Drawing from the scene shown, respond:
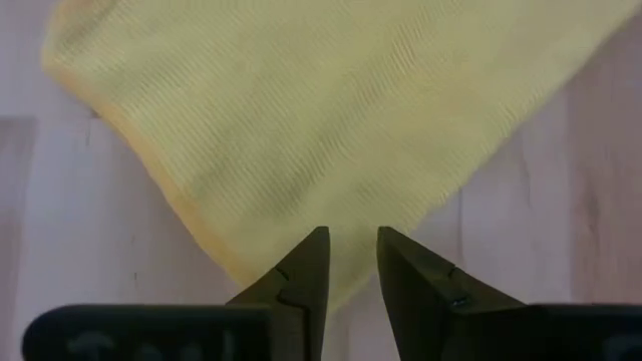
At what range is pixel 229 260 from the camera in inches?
4.45

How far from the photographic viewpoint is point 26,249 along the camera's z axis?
0.12 m

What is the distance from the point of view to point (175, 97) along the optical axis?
0.389 feet

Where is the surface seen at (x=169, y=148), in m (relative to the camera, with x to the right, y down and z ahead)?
(-0.054, -0.012, 0.115)

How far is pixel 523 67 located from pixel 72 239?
187 mm

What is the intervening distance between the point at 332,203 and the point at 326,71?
0.05 metres

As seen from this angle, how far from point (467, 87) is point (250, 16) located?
3.49 inches

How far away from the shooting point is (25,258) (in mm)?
120

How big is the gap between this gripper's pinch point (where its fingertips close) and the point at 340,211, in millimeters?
14

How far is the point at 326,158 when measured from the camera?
4.77 inches

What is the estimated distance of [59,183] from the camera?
122 mm

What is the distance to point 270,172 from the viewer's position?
0.12 meters

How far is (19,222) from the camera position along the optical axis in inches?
4.77

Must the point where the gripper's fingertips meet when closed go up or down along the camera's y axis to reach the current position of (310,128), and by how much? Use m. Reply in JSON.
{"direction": "up", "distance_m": 0.038}

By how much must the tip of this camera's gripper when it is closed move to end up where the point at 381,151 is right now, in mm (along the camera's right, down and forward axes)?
(12, -30, 14)

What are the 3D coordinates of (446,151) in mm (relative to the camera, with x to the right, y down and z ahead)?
(48, -11, 123)

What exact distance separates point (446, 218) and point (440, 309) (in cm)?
7.1

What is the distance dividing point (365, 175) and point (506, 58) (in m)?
0.07

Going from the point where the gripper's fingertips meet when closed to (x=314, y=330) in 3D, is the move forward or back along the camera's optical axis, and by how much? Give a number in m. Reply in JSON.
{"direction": "back", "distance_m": 0.045}

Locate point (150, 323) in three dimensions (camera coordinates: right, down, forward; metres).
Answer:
(-0.018, 0.015, 0.034)

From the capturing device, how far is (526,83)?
0.417 feet

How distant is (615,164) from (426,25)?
0.313 ft
